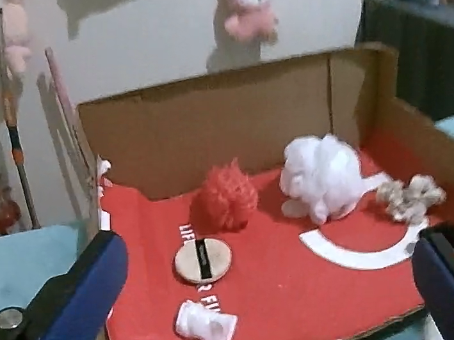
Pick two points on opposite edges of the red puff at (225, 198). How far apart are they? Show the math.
Actual size: about 5.3 cm
Endpoints: (206, 211), (252, 183)
Size in pixels = sqrt((252 - 206)^2 + (211 - 183)^2) = 54 px
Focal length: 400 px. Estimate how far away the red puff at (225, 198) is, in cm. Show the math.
Depth = focal length * actual size / size in pixels = 400 * 5.3 / 54 = 39.3 cm
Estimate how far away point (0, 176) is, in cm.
112.4
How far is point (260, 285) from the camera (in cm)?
32.0
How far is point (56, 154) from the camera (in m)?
1.17
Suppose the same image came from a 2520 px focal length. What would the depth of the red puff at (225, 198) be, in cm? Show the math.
Depth = focal length * actual size / size in pixels = 2520 * 5.3 / 54 = 247.3 cm
